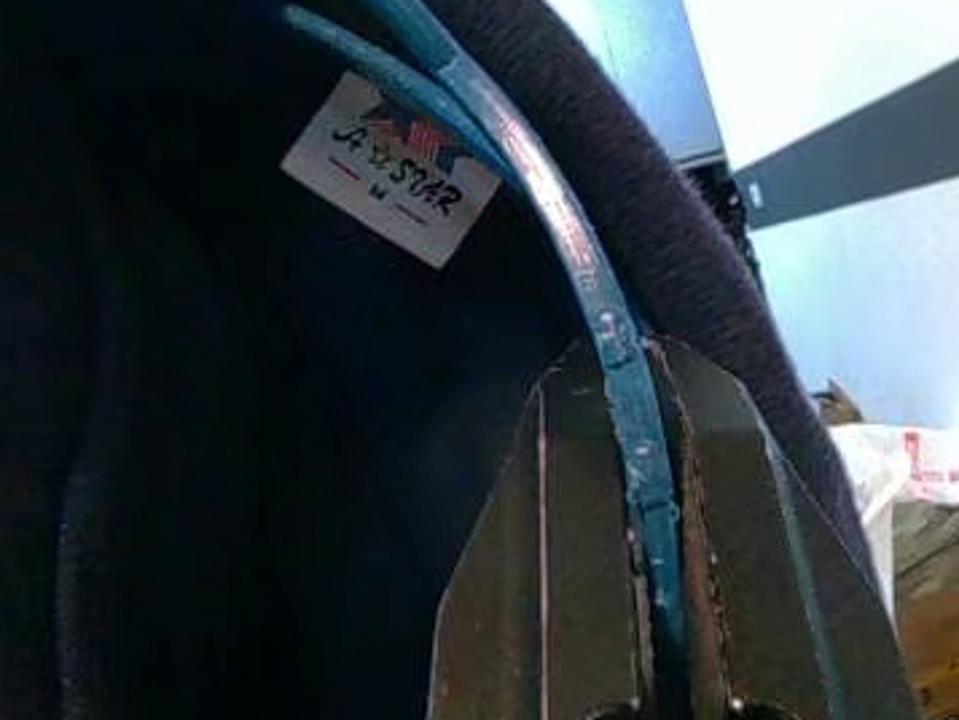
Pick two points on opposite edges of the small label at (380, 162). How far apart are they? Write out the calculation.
True span ≈ 2.4 cm
Edges: (314, 117), (472, 224)
Span in the image = sqrt((472 - 314)^2 + (224 - 117)^2) = 191 px
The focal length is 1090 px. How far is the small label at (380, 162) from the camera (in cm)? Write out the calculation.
Distance from the camera = focal length * true span / span in the image = 1090 * 2.4 / 191 = 13.7 cm
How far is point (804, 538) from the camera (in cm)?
7.2
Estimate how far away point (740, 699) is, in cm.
6.4
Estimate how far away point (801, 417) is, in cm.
11.2
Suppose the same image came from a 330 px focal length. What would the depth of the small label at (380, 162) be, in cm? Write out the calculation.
Distance from the camera = focal length * true span / span in the image = 330 * 2.4 / 191 = 4.1 cm
